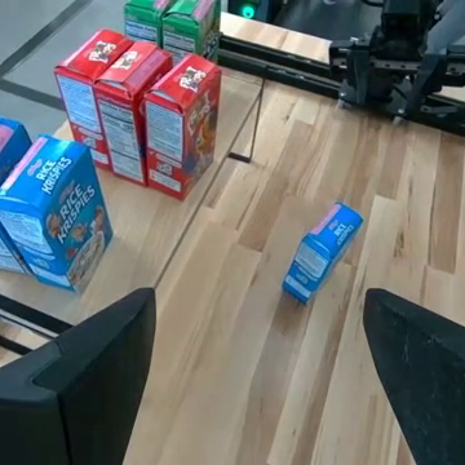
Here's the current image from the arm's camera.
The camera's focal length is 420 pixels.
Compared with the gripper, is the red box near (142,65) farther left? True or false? True.
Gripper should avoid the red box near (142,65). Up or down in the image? Down.
